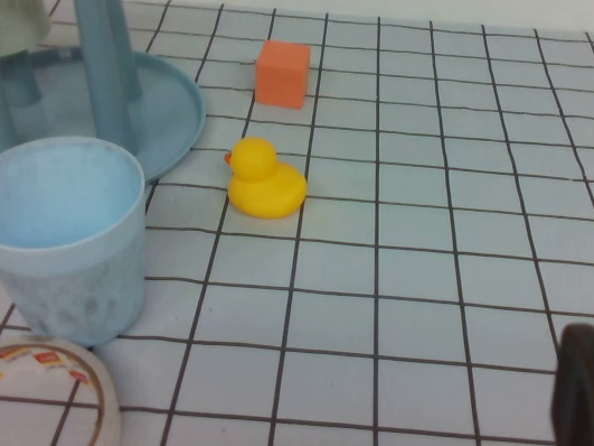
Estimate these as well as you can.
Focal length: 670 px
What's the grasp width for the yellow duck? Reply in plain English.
Looks like 5.0cm.
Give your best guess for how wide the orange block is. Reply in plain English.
Around 3.5cm, I'd say.
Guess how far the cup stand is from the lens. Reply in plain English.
Roughly 45.0cm from the viewpoint.
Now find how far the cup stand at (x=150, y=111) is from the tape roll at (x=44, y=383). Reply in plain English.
The distance is about 20.2cm.
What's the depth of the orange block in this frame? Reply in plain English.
Depth: 45.3cm.
